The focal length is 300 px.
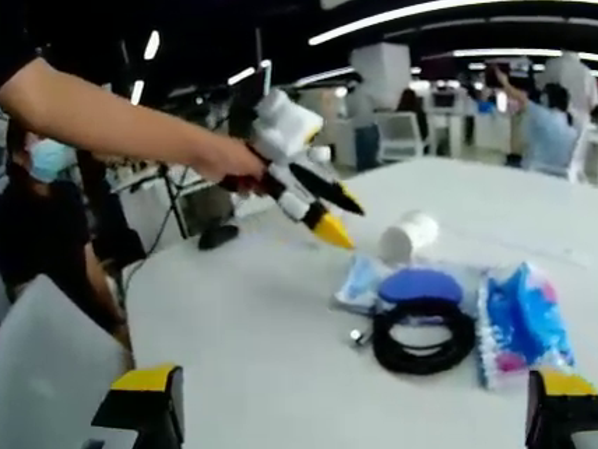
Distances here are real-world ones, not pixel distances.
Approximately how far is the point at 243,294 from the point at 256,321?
0.07 meters

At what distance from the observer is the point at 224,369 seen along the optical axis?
0.30m

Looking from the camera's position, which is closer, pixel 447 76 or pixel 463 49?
pixel 447 76

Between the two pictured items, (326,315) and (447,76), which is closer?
(326,315)

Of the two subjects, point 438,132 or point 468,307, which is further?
point 438,132

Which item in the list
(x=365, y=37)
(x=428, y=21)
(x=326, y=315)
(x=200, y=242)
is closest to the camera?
(x=326, y=315)

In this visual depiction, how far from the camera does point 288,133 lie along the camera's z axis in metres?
0.33

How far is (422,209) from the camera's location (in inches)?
24.62

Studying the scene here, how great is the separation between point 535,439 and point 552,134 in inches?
90.18

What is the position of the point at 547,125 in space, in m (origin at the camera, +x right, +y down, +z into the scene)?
(1.697, -0.752, 1.453)

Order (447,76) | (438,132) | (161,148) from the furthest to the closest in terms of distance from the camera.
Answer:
(438,132) → (447,76) → (161,148)

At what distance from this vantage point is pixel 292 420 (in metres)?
0.22

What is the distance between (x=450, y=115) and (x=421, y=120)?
2.610ft

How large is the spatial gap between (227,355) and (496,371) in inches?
11.43

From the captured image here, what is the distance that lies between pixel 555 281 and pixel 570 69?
8.087 feet

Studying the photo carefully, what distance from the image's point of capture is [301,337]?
326mm

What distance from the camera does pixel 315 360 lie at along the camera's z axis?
29.0cm

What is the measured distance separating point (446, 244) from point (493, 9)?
514.7 cm

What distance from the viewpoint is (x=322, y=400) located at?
23.8cm

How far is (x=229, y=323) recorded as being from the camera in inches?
14.77

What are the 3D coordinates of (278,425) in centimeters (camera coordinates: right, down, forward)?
(-2.6, 17.7, 22.0)

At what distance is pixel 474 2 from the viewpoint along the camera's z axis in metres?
2.63

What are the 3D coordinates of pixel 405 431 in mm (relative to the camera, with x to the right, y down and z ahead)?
(80, 169, 186)
